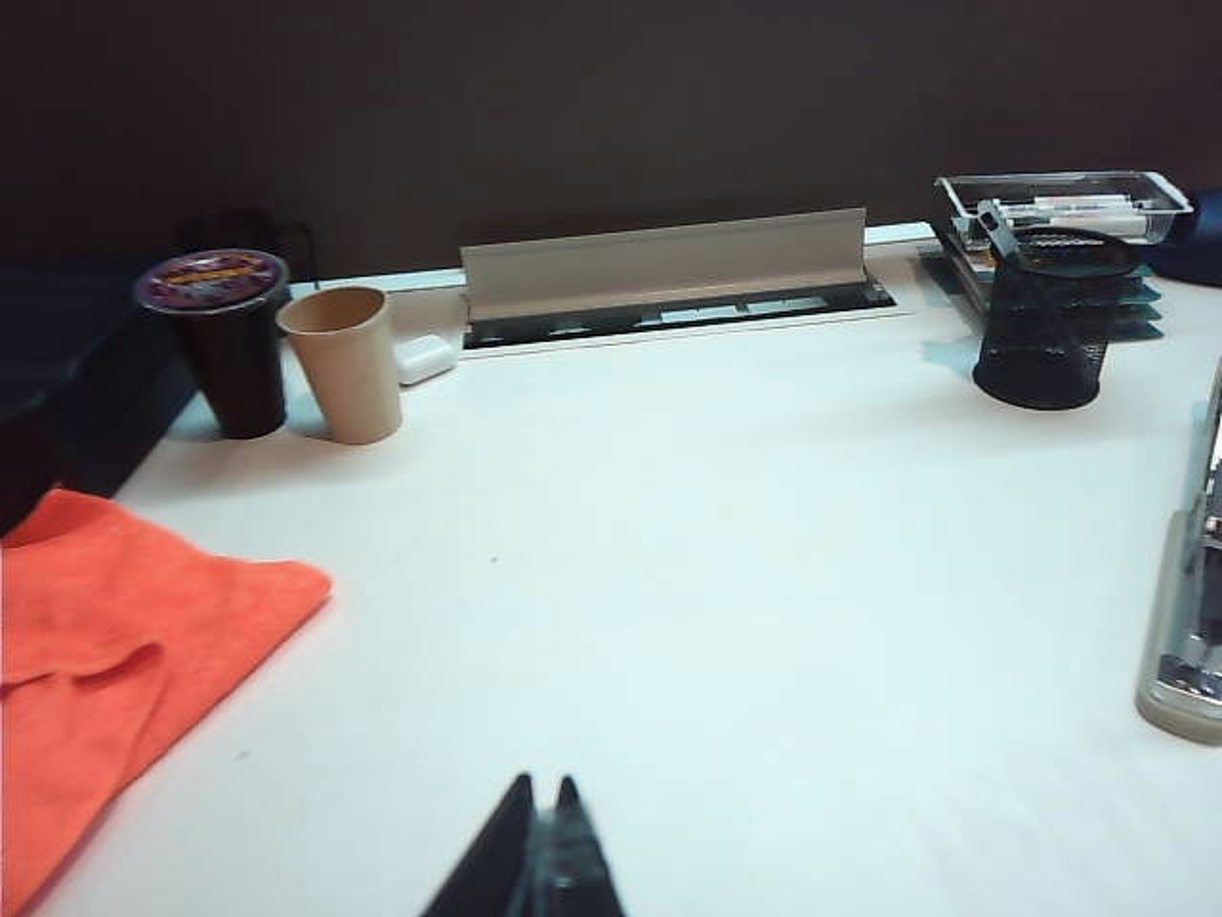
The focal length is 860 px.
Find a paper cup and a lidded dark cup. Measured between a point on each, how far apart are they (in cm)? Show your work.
Paper cup: pixel (346, 362), depth ≈ 57.5 cm
Lidded dark cup: pixel (214, 342), depth ≈ 57.3 cm
Difference in the image plane ≈ 8.6 cm
Depth difference = 57.5 - 57.3 = 0.2 cm
Straight-line distance = sqrt(difference in the image plane^2 + depth difference^2) = sqrt(8.6^2 + 0.2^2) = 8.6 cm
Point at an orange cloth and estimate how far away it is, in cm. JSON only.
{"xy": [113, 650], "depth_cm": 44.6}
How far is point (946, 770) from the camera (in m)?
0.372
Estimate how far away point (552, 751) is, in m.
0.394
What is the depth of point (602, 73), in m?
0.729
